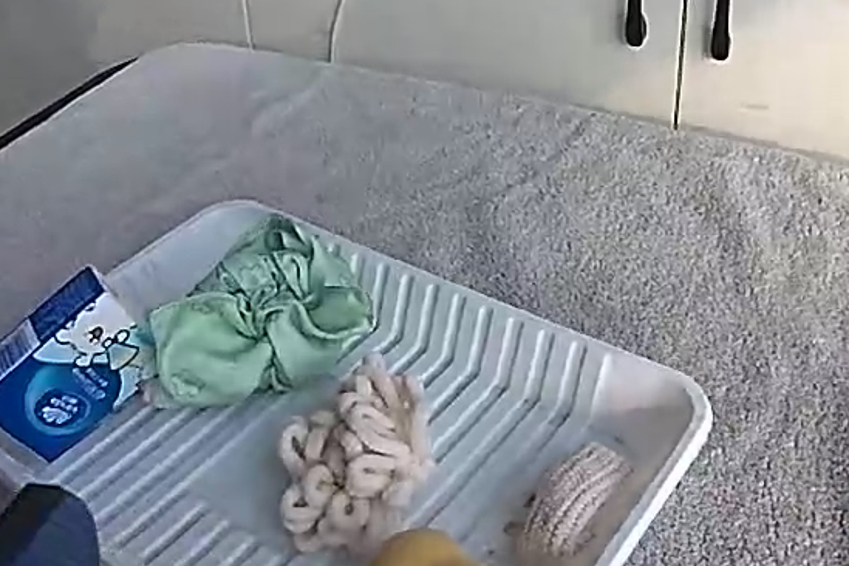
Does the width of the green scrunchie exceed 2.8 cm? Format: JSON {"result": true}
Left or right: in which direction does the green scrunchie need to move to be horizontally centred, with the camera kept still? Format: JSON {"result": "right"}
